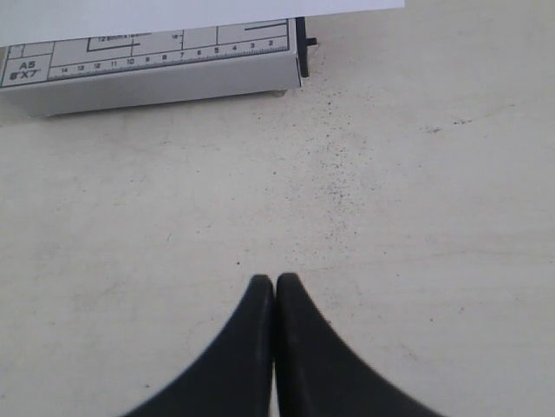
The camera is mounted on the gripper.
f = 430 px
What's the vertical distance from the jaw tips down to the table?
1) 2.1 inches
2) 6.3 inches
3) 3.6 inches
3
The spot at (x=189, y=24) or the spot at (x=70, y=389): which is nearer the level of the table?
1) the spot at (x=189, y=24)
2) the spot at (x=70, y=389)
2
